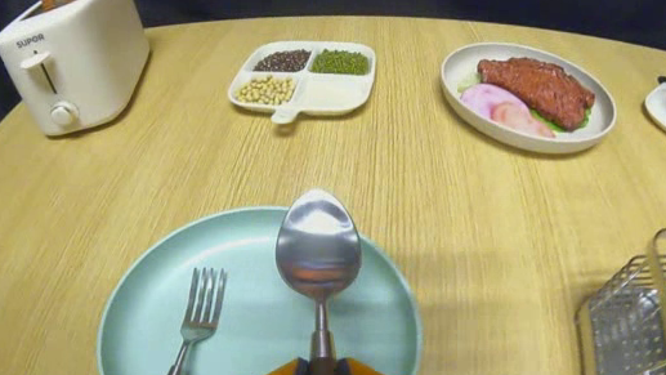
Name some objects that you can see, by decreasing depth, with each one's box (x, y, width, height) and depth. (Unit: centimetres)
white divided dish: [441, 43, 175, 112], 45.1 cm
white divided dish: [228, 41, 148, 84], 43.6 cm
red meat: [478, 57, 116, 73], 39.1 cm

